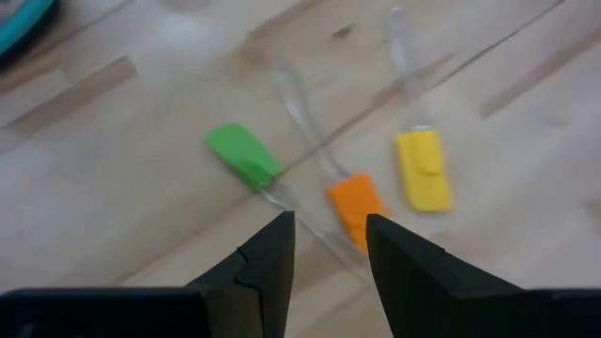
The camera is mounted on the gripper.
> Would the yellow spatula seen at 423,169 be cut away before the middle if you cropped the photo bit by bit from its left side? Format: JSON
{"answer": "no"}
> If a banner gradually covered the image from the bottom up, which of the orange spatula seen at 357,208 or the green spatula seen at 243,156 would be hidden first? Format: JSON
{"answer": "the orange spatula"}
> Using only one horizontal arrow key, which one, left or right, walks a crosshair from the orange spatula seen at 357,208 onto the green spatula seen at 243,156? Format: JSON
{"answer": "left"}
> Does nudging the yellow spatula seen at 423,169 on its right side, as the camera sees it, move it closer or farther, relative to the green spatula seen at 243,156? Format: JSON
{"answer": "closer"}
